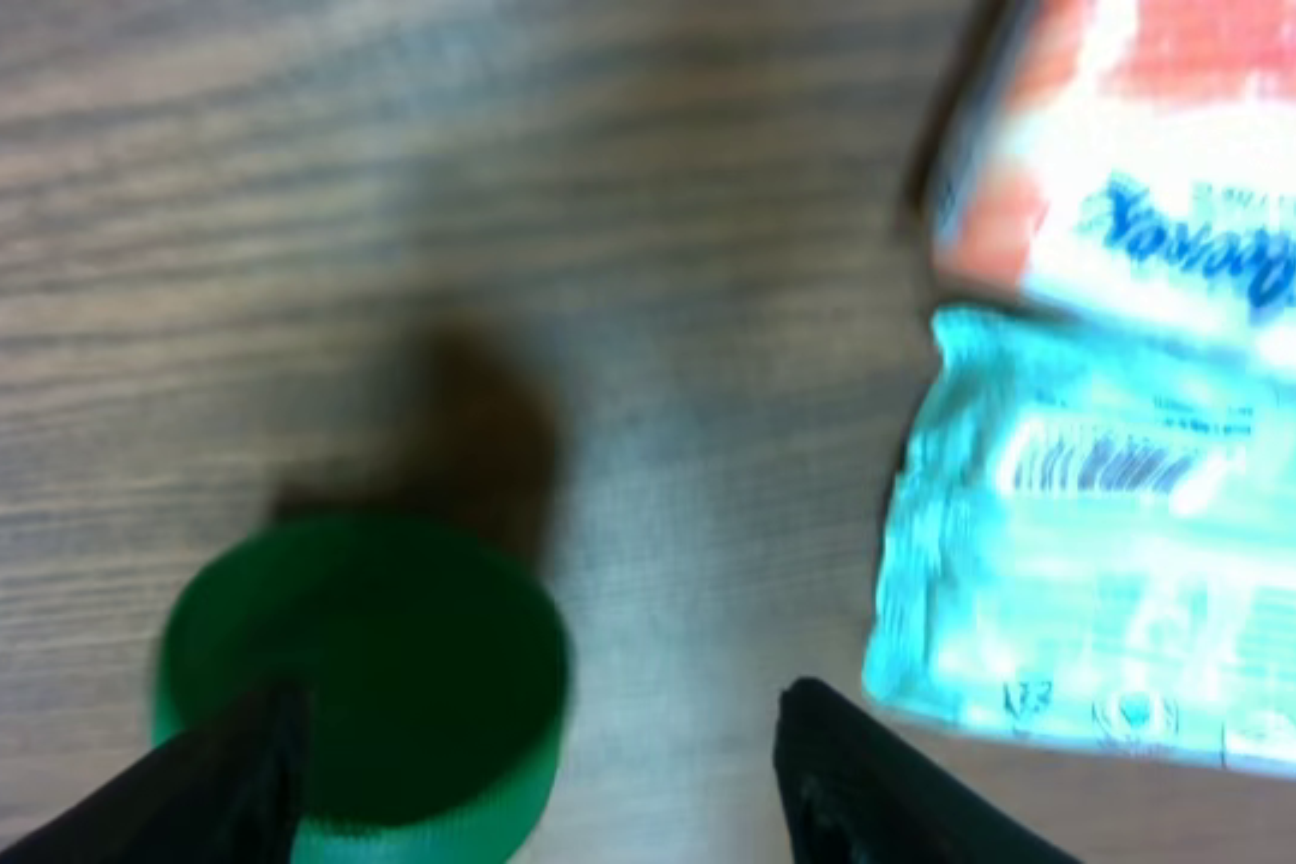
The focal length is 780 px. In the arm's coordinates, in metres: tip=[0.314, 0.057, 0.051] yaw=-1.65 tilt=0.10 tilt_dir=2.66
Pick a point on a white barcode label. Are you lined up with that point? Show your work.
White barcode label: at (1069, 459)
Going straight down, the gripper lands at: (561, 457)
Offset right in the picture ≈ 0.078 m
Offset up in the picture ≈ 0.014 m
Picture right, in the arm's axes = (cos(yaw), sin(yaw)) = (cos(-1.65), sin(-1.65)) = (-0.079, -0.997)
Picture up, in the arm's axes = (-sin(yaw), cos(yaw)) = (0.997, -0.079)
Move = offset right * picture right + offset up * picture up = 0.078 * (-0.079, -0.997) + 0.014 * (0.997, -0.079) = (0.008, -0.079) m
Goal = tip + move = (0.314, 0.057) + (0.008, -0.079) = (0.322, -0.022) m
Distance to move = sqrt(0.008^2 + (-0.079)^2) = 0.079 m
Lined up (within 0.02 m)? 0.079 >= 0.02, so no
